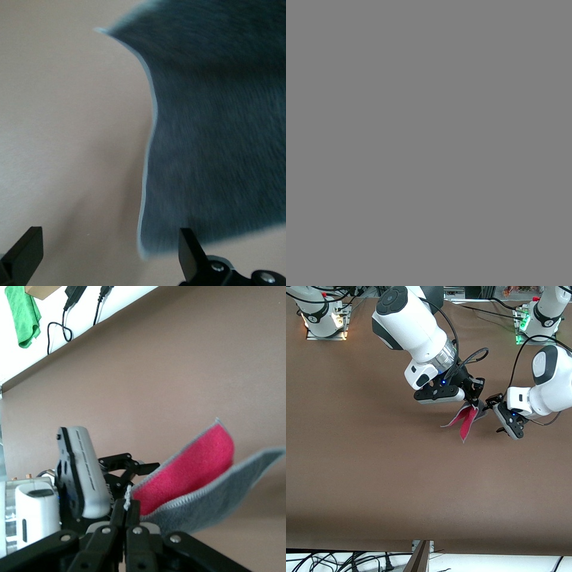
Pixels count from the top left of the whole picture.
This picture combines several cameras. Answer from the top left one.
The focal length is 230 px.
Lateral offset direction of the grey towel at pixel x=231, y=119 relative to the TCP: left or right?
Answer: right
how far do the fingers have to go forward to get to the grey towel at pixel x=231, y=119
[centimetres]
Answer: 3.6
